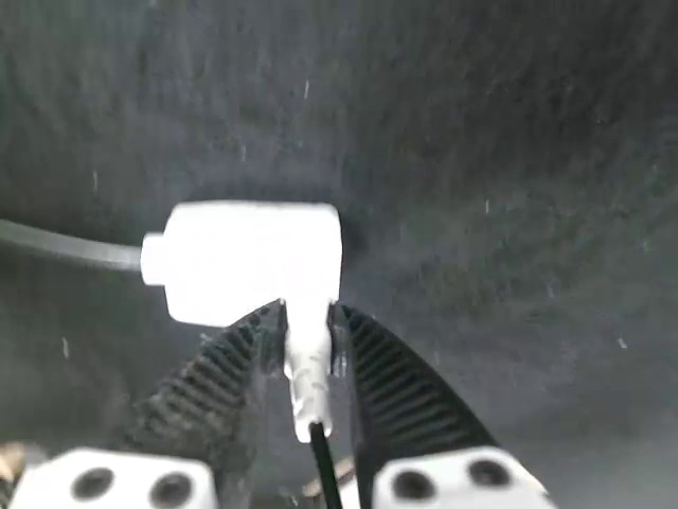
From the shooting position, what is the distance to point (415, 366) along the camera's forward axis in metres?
0.104

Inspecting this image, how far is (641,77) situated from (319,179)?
3.22 inches

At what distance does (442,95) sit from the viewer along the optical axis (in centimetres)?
11.7

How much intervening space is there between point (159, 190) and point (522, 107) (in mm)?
98

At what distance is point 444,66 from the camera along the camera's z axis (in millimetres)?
112

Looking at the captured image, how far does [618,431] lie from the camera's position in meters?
0.231

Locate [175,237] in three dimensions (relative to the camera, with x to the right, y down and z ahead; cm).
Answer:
(-4.4, -0.3, 13.4)

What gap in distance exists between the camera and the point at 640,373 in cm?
19.7

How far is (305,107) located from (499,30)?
0.047m

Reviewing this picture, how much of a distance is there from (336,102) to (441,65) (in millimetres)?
26

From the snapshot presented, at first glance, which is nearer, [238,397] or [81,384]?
[238,397]

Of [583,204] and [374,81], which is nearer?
[374,81]

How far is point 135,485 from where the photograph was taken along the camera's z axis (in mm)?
73

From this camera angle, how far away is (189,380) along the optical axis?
0.323ft

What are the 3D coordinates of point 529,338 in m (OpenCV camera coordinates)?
(0.074, 0.034, 0.181)

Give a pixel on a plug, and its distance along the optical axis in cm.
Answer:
[248, 259], 13.1 cm

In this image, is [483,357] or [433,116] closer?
[433,116]

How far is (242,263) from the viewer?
0.131 m
